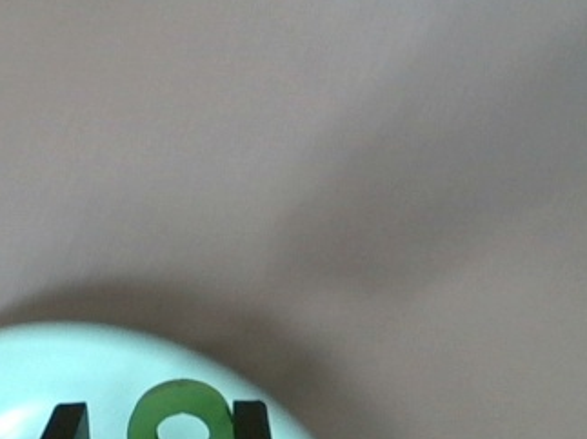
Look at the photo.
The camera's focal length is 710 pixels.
* **the spot at x=126, y=233 z distance from camera:** 22.4 cm
* **camera range to the spot at x=309, y=274:** 22.2 cm
* **the spot at x=344, y=314 range from camera:** 22.5 cm
* **distance from camera to the spot at x=407, y=182:** 21.8 cm
* **the spot at x=311, y=220 distance to camera:** 21.9 cm
* **the spot at x=340, y=327 camera distance:** 22.5 cm
* **est. distance the spot at x=309, y=274 to the spot at x=340, y=327:** 1.9 cm
* **range to the spot at x=373, y=131:** 21.7 cm
